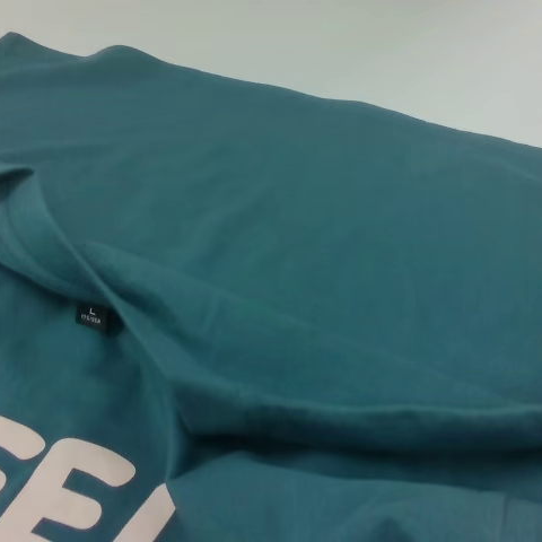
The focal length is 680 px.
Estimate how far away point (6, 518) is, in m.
0.257
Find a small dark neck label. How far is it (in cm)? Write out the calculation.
Pixel: (88, 315)
Edges: (75, 315), (107, 319)
Span in pixels = sqrt((107 - 75)**2 + (319 - 315)**2) = 32 px
Physical span ~ 1.7 cm
Distance from the camera = focal length * physical span / span in pixels = 680 * 1.7 / 32 = 36.1 cm
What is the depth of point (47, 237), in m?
0.368
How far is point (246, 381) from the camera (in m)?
0.312
